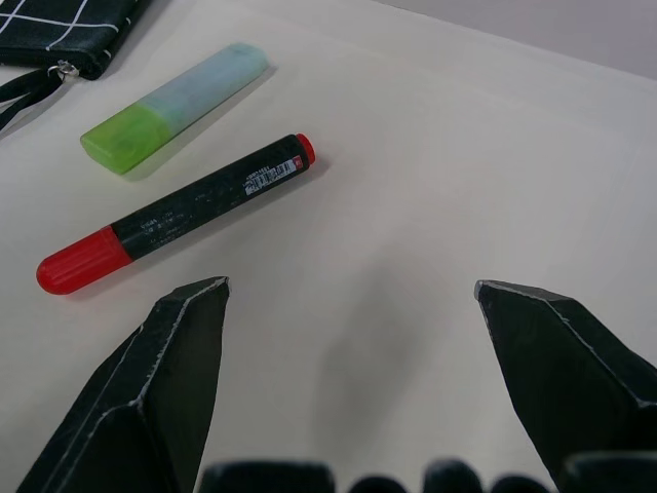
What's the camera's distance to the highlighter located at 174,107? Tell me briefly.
Roughly 0.223 m from the viewpoint.
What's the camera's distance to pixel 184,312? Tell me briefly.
Roughly 0.074 m from the viewpoint.
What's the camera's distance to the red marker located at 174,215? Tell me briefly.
Roughly 0.180 m from the viewpoint.
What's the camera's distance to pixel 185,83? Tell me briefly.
Roughly 0.234 m from the viewpoint.
